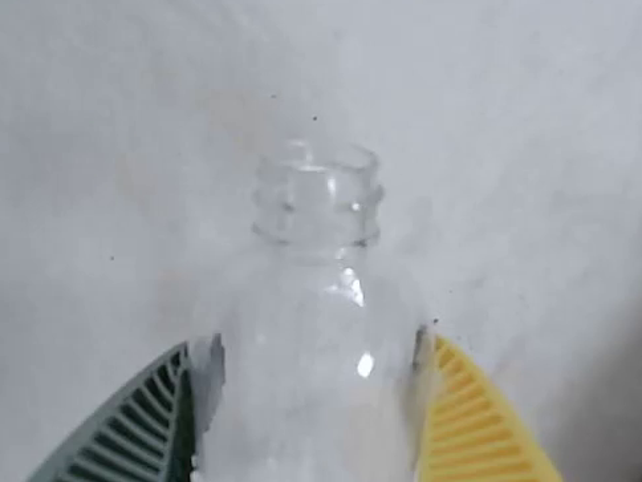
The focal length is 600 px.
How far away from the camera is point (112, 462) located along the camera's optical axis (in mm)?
89

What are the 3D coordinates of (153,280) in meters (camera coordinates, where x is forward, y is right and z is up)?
(0.159, -0.045, -0.011)

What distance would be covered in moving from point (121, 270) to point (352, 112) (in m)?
0.075

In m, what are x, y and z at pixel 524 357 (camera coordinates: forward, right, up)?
(0.175, 0.058, -0.034)

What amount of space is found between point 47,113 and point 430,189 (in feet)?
0.340

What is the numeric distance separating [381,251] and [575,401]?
0.238 feet

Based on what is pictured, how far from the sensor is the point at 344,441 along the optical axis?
0.125 metres

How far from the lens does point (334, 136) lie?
0.163 metres

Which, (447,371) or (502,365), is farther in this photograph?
(502,365)

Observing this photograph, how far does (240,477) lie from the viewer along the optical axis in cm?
12.3

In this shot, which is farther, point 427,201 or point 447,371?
point 427,201

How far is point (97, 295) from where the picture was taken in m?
0.157

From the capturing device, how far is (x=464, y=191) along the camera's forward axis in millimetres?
169

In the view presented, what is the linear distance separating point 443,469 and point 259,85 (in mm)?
106

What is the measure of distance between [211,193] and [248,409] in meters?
0.061

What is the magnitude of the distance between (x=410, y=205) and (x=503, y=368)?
2.14 inches

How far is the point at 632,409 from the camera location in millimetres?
180

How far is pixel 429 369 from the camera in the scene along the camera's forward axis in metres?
0.125

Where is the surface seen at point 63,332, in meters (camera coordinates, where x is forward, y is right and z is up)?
(0.156, -0.069, -0.024)

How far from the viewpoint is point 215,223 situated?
0.160 m

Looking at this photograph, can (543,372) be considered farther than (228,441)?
Yes
